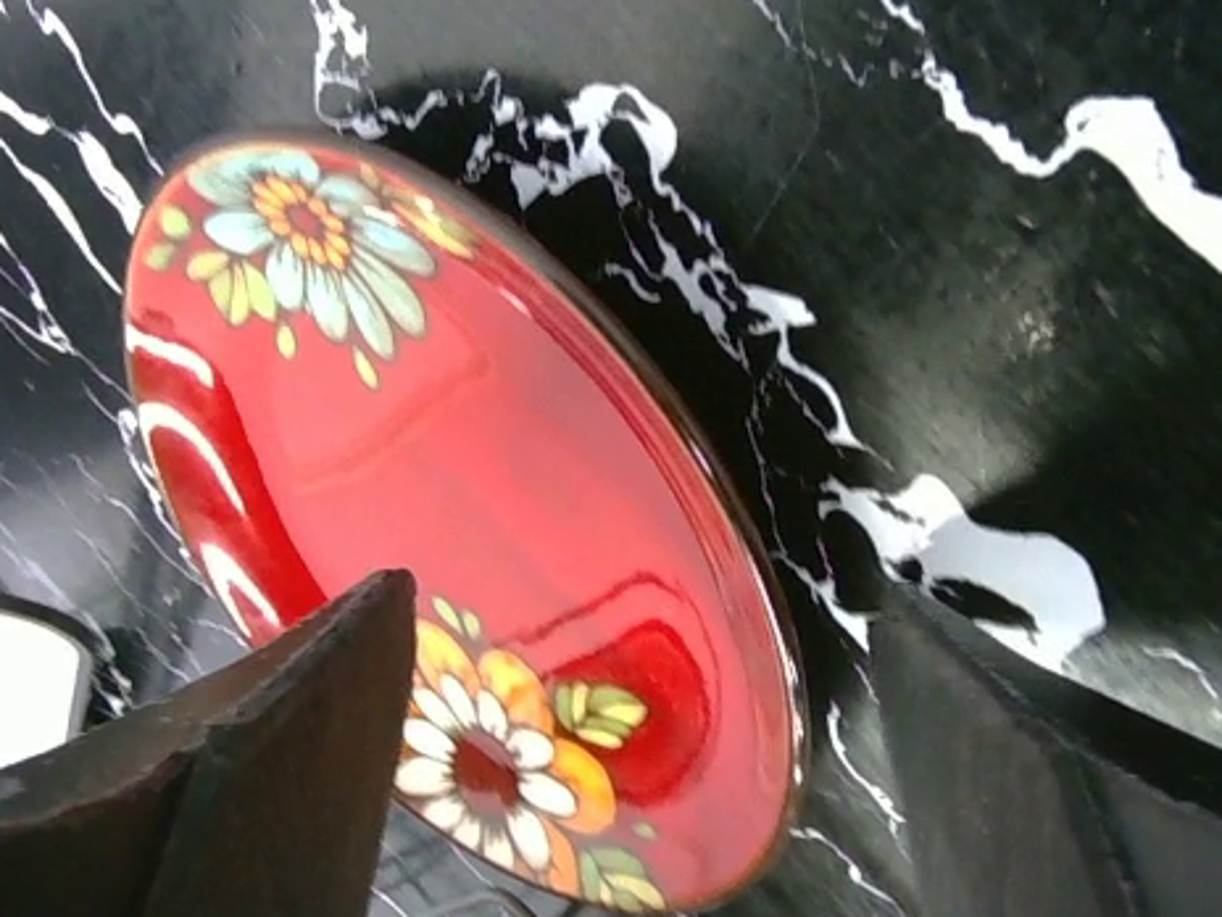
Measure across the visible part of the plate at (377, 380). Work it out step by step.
Actual span: about 14.8 cm
Edge pixels: (158, 193), (777, 844)
Apparent span = sqrt((777 - 158)^2 + (844 - 193)^2) = 898 px
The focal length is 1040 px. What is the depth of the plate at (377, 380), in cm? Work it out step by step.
Distance from the camera = focal length * actual span / apparent span = 1040 * 14.8 / 898 = 17.1 cm
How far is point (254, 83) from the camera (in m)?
0.176
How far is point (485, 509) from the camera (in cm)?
18.3
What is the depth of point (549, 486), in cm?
17.0
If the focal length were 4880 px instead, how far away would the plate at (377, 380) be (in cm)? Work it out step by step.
Distance from the camera = focal length * actual span / apparent span = 4880 * 14.8 / 898 = 80.4 cm
